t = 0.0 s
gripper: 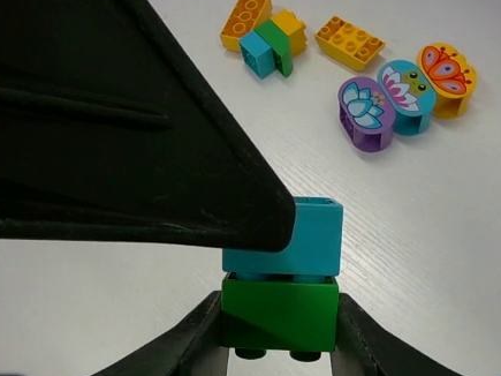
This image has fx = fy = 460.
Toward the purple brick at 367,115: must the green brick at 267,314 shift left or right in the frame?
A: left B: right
B
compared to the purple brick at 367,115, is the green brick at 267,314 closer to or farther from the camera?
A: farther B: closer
B
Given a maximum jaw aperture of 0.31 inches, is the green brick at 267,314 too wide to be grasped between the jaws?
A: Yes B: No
A
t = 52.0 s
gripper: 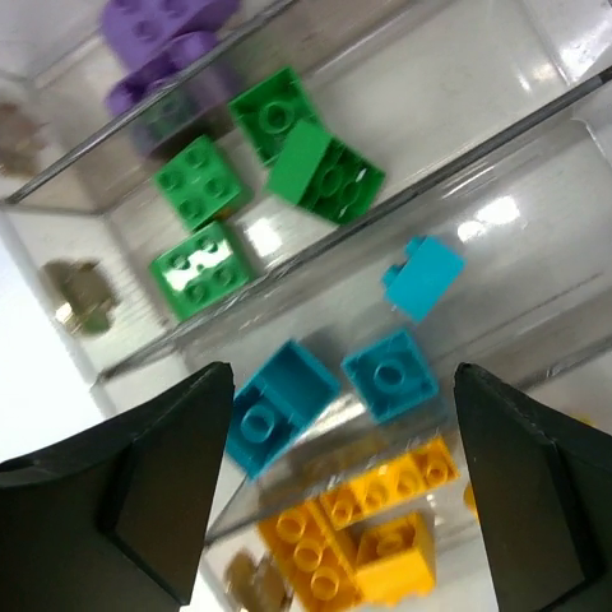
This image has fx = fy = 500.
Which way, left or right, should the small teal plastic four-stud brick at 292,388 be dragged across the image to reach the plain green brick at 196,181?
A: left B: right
A
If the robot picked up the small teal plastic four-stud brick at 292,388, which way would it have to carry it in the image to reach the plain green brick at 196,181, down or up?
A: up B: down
A
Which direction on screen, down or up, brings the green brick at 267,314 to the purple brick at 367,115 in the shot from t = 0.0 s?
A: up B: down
A
